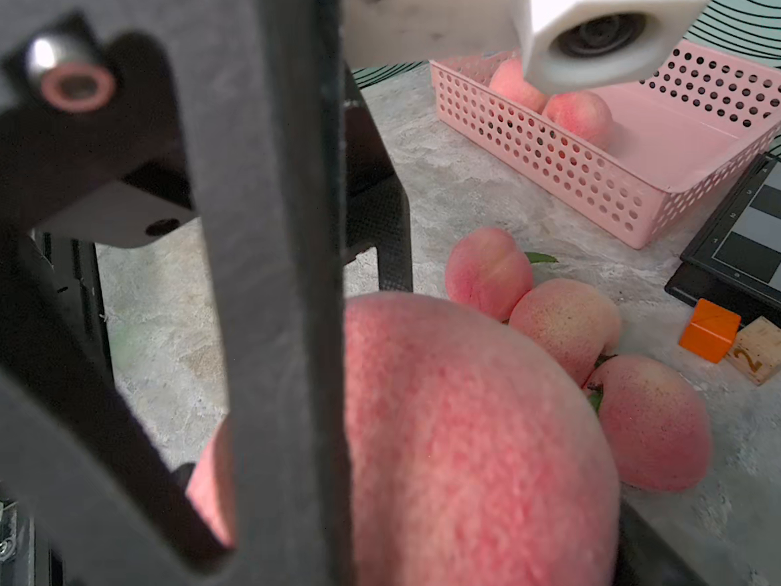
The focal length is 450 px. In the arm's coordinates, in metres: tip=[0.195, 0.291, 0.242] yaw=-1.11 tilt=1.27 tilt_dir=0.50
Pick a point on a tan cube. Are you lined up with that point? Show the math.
Tan cube: at (765, 351)
Spot straight below the gripper: below the image
Offset right in the image ≈ 0.261 m
Offset up in the image ≈ 0.148 m
Image right, in the arm's axes = (cos(yaw), sin(yaw)) = (cos(-1.11), sin(-1.11)) = (0.445, -0.896)
Image up, in the arm's axes = (-sin(yaw), cos(yaw)) = (0.896, 0.445)
Move = offset right × image right + offset up × image up = 0.261 × (0.445, -0.896) + 0.148 × (0.896, 0.445) = (0.249, -0.168) m
New position = tip + move = (0.195, 0.291) + (0.249, -0.168) = (0.444, 0.123) m
Distance to move = √(0.249² + (-0.168)²) = 0.300 m
Lined up (within 0.02 m)? 0.300 ≥ 0.02, so no
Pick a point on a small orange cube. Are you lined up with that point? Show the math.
Small orange cube: at (709, 339)
Spot straight below the gripper: below the image
Offset right in the image ≈ 0.233 m
Offset up in the image ≈ 0.164 m
Image right, in the arm's axes = (cos(yaw), sin(yaw)) = (cos(-1.11), sin(-1.11)) = (0.445, -0.896)
Image up, in the arm's axes = (-sin(yaw), cos(yaw)) = (0.896, 0.445)
Move = offset right × image right + offset up × image up = 0.233 × (0.445, -0.896) + 0.164 × (0.896, 0.445) = (0.251, -0.136) m
New position = tip + move = (0.195, 0.291) + (0.251, -0.136) = (0.446, 0.155) m
Distance to move = √(0.251² + (-0.136)²) = 0.285 m
Lined up (within 0.02 m)? 0.285 ≥ 0.02, so no
